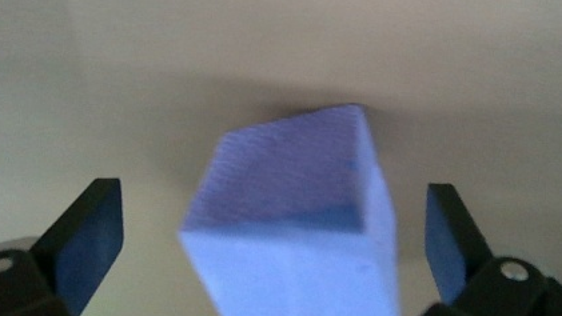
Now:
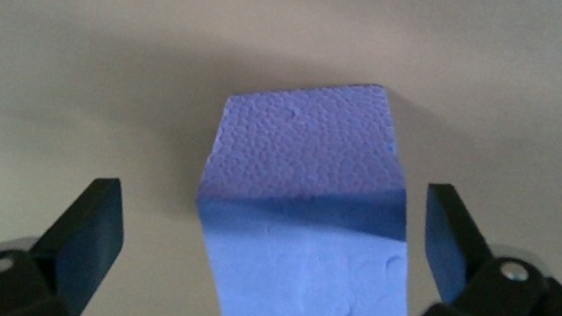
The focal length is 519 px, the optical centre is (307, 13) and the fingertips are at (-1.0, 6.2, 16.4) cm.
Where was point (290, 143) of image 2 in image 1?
[265, 170]
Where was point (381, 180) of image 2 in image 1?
[337, 196]
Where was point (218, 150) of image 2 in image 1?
[202, 185]
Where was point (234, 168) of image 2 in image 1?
[211, 200]
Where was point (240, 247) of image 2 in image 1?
[228, 270]
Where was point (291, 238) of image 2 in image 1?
[269, 257]
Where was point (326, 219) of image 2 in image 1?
[293, 239]
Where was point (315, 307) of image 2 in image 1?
out of view
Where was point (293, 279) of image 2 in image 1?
[281, 295]
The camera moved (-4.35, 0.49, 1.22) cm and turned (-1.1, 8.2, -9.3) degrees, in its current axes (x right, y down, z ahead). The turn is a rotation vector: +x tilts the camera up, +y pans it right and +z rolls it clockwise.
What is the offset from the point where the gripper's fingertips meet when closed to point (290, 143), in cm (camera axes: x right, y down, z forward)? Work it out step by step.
In image 1: (265, 170)
Lens distortion: small
Without the rotation = (265, 170) rotated by (1.1, -8.2, 9.3) degrees = (165, 148)
Parallax in x = 165 - 290 = -125 px
Pixels from centre = 165 - 307 = -142 px
Depth = (focal length * move right - pixels from centre * move ahead) / parallax = (519 * (-4.35) - (-142) * 1.22) / (-125) = (-2257.65 - (-173.24)) / (-125) = -2084.41 / (-125) = 16.7 cm
Right of the camera = (x - centre x) * depth / focal length = (290 - 307) * 16.7 / 519 = -0.5 cm
Down from the camera = (y - centre y) * depth / focal length = (143 - 13) * 16.7 / 519 = 4.2 cm
Offset = (right, down, depth) - fingertips = (-0.5, 4.2, 16.7) - (-1.0, 6.2, 16.4) = (0.5, -2.0, 0.3) cm
Between the fingers? no
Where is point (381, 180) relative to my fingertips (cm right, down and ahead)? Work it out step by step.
In image 1: (337, 196)
Lens distortion: small
Without the rotation = (337, 196) rotated by (1.1, -8.2, 9.3) degrees = (234, 182)
Parallax in x = 234 - 381 = -147 px
Pixels from centre = 234 - 307 = -73 px
Depth = (focal length * move right - pixels from centre * move ahead) / parallax = (519 * (-4.35) - (-73) * 1.22) / (-147) = (-2257.65 - (-89.06)) / (-147) = -2168.59 / (-147) = 14.8 cm
Right of the camera = (x - centre x) * depth / focal length = (381 - 307) * 14.8 / 519 = 2.1 cm
Down from the camera = (y - centre y) * depth / focal length = (180 - 13) * 14.8 / 519 = 4.8 cm
Offset = (right, down, depth) - fingertips = (2.1, 4.8, 14.8) - (-1.0, 6.2, 16.4) = (3.1, -1.4, -1.6) cm
Between the fingers? maybe
